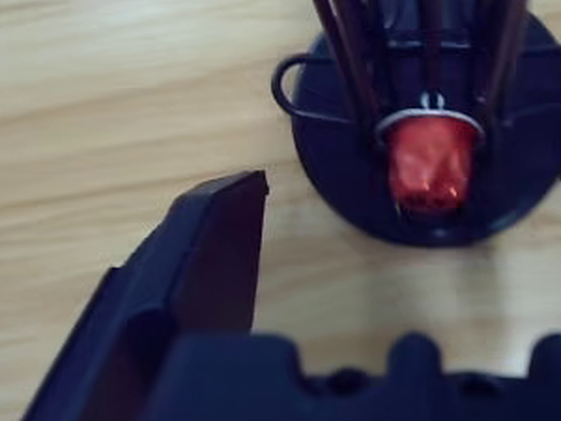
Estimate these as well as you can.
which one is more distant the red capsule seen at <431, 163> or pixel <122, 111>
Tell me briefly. That would be pixel <122, 111>.
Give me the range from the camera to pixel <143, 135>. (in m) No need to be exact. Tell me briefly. It's roughly 0.25 m from the lens.
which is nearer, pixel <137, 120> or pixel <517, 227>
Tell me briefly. pixel <517, 227>
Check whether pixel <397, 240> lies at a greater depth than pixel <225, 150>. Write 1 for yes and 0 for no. 0
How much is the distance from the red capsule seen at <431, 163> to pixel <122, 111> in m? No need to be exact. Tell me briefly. Just about 0.14 m.
